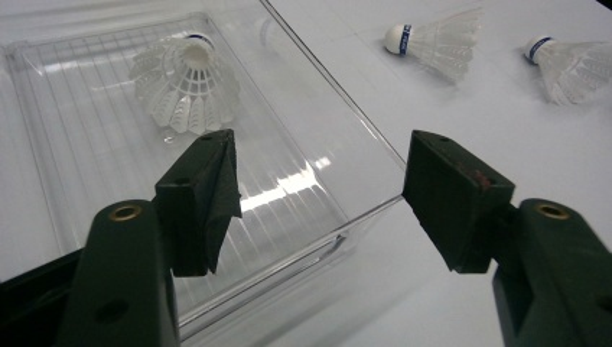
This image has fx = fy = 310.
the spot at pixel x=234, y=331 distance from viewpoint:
8.1 inches.
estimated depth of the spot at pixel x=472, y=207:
3.1 inches.
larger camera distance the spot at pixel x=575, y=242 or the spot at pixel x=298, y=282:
The spot at pixel x=298, y=282.
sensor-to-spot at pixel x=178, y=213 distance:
3.1 inches.
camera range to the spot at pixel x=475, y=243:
3.2 inches.
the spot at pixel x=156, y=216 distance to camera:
2.9 inches.
